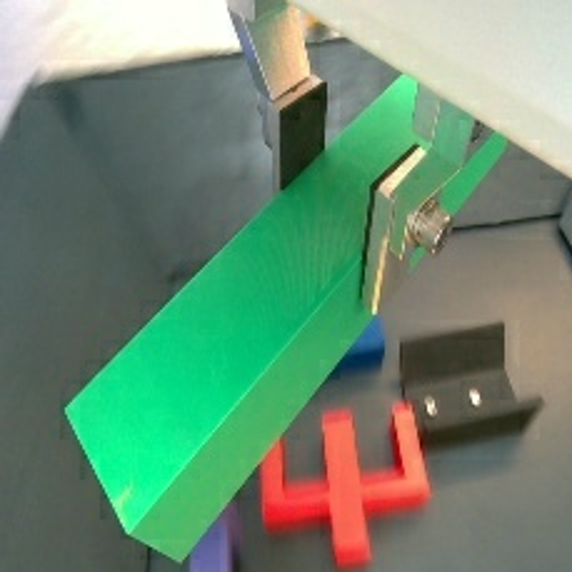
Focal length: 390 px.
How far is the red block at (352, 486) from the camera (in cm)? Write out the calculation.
Actual span: about 15.1 cm
Opposite edges: (263, 498), (424, 478)
Span in pixels = sqrt((424 - 263)^2 + (498 - 478)^2) = 162 px
Depth = focal length * actual span / span in pixels = 390 * 15.1 / 162 = 36.4 cm
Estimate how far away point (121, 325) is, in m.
0.435
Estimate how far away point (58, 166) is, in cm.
44.6
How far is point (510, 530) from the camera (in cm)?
37.1
